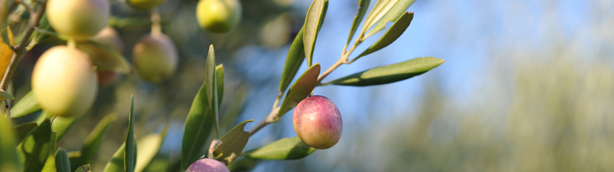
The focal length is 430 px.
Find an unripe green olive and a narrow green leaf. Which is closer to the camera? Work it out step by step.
Unripe green olive: at (64, 81), depth ≈ 12.5 cm
Narrow green leaf: at (390, 72), depth ≈ 16.8 cm
Depths: 12.5 < 16.8
Answer: unripe green olive
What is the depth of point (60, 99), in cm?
12.5
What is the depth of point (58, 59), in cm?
12.7
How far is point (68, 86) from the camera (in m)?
0.125
